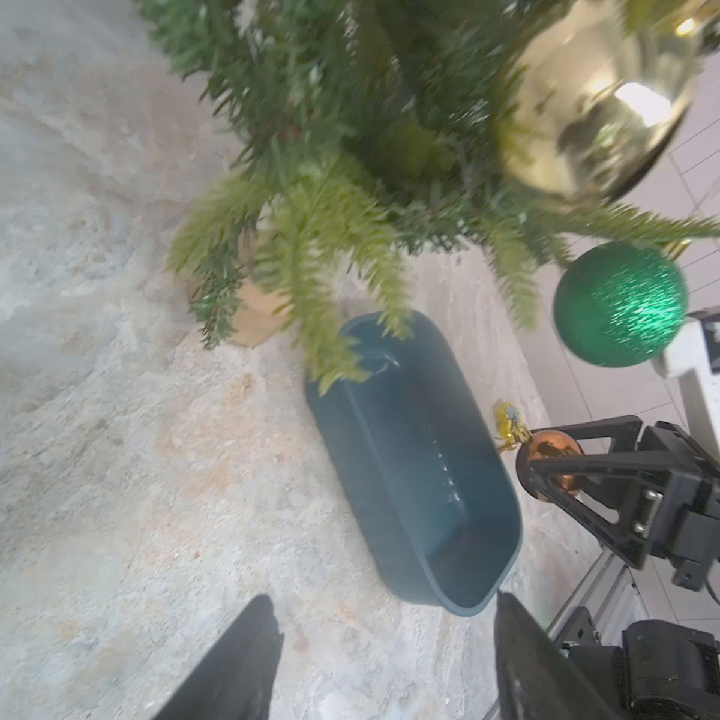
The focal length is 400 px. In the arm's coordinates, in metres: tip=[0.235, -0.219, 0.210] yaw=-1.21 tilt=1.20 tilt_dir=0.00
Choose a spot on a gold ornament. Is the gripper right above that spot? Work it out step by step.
Gold ornament: pixel (602, 86)
Where the gripper would land: (142, 638)
Offset right in the picture ~ 0.005 m
Offset up in the picture ~ 0.112 m
Picture right, in the arm's axes = (cos(yaw), sin(yaw)) = (cos(-1.21), sin(-1.21)) = (0.353, -0.936)
Picture up, in the arm's axes = (-sin(yaw), cos(yaw)) = (0.936, 0.353)
Move = offset right * picture right + offset up * picture up = 0.005 * (0.353, -0.936) + 0.112 * (0.936, 0.353) = (0.107, 0.035) m
Goal = tip + move = (0.235, -0.219) + (0.107, 0.035) = (0.342, -0.184) m
Length of the move = sqrt(0.107**2 + 0.035**2) = 0.113 m
Lined up (within 0.02 m)? 0.113 >= 0.02, so no
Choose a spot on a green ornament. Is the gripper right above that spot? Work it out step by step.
Green ornament: pixel (621, 293)
Where the gripper would land: (142, 638)
Offset right in the picture ~ 0.092 m
Offset up in the picture ~ 0.116 m
Picture right, in the arm's axes = (cos(yaw), sin(yaw)) = (cos(-1.21), sin(-1.21)) = (0.353, -0.936)
Picture up, in the arm's axes = (-sin(yaw), cos(yaw)) = (0.936, 0.353)
Move = offset right * picture right + offset up * picture up = 0.092 * (0.353, -0.936) + 0.116 * (0.936, 0.353) = (0.141, -0.045) m
Goal = tip + move = (0.235, -0.219) + (0.141, -0.045) = (0.376, -0.264) m
Length of the move = sqrt(0.141**2 + (-0.045)**2) = 0.148 m
Lined up (within 0.02 m)? 0.148 >= 0.02, so no
